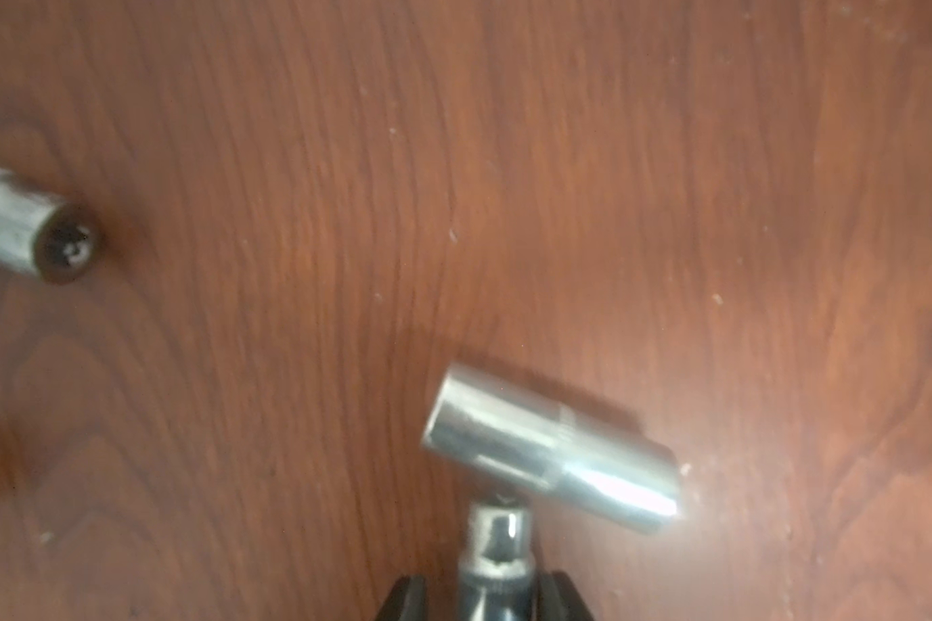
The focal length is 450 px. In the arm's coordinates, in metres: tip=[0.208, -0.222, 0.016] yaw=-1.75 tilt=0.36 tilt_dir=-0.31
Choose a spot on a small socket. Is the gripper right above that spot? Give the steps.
Small socket: at (496, 573)
Going straight down, the gripper lands at: (487, 585)
Error right in the image ≈ 0.001 m
Error up in the image ≈ 0.003 m
Image right, in the arm's axes = (cos(yaw), sin(yaw)) = (cos(-1.75), sin(-1.75)) = (-0.178, -0.984)
Image up, in the arm's axes = (-sin(yaw), cos(yaw)) = (0.984, -0.178)
Move = error right * image right + error up * image up = 0.001 * (-0.178, -0.984) + 0.003 * (0.984, -0.178) = (0.003, -0.002) m
New position = tip + move = (0.208, -0.222) + (0.003, -0.002) = (0.211, -0.224) m
Length of the move = sqrt(0.003^2 + (-0.002)^2) = 0.004 m
Lined up (within 0.02 m)? 0.004 < 0.02, so yes
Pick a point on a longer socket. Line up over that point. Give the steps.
Longer socket: at (548, 455)
Going straight down, the gripper lands at: (487, 585)
Error right in the image ≈ 0.011 m
Error up in the image ≈ 0.027 m
Image right, in the arm's axes = (cos(yaw), sin(yaw)) = (cos(-1.75), sin(-1.75)) = (-0.178, -0.984)
Image up, in the arm's axes = (-sin(yaw), cos(yaw)) = (0.984, -0.178)
Move = error right * image right + error up * image up = 0.011 * (-0.178, -0.984) + 0.027 * (0.984, -0.178) = (0.025, -0.016) m
New position = tip + move = (0.208, -0.222) + (0.025, -0.016) = (0.233, -0.238) m
Length of the move = sqrt(0.025^2 + (-0.016)^2) = 0.030 m
Lined up already (within 0.02 m)? 0.030 >= 0.02, so no
